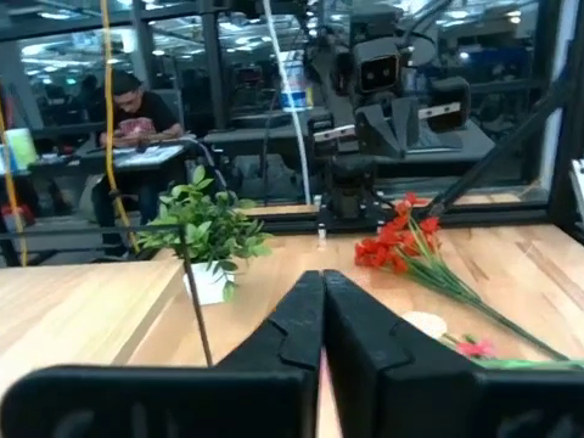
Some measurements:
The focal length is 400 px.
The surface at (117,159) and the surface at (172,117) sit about 0.74 m from each other.
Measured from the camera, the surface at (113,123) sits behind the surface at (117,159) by 0.54 m.
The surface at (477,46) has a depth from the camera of 3.18 m.
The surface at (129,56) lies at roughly 3.27 m from the camera.
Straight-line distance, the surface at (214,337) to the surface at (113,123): 2.49 m.
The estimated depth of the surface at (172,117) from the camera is 2.67 m.
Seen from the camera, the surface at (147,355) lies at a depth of 0.45 m.
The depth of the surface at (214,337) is 0.48 m.
